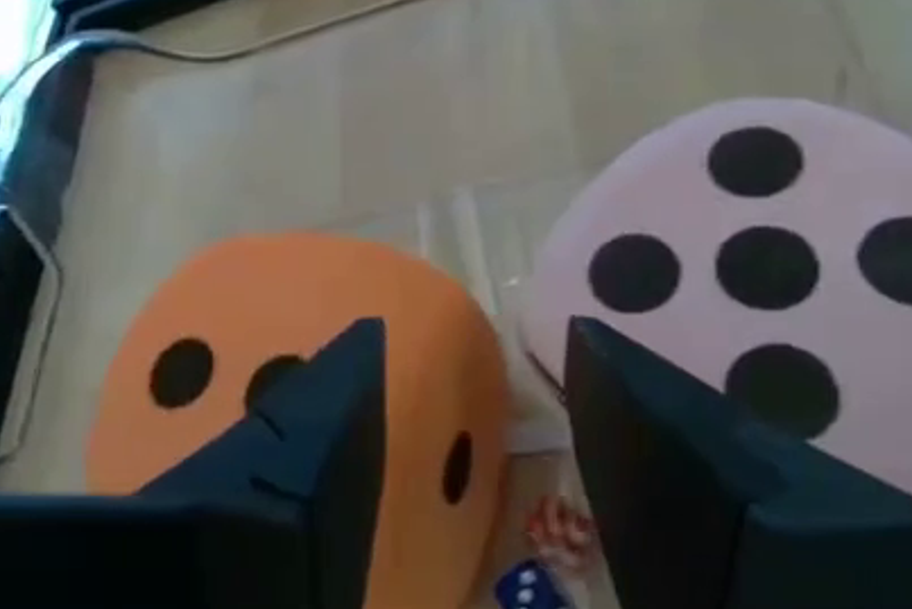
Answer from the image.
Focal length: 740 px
Is the orange cube at <270, 311> on the left or right of the gripper as seen in the photo? Reply in plain English.
It's left for the orange cube at <270, 311>.
How far ahead, along the approach direction, is the orange cube at <270, 311> from the gripper fingers? Reply in plain English.
That'd be 37 mm.
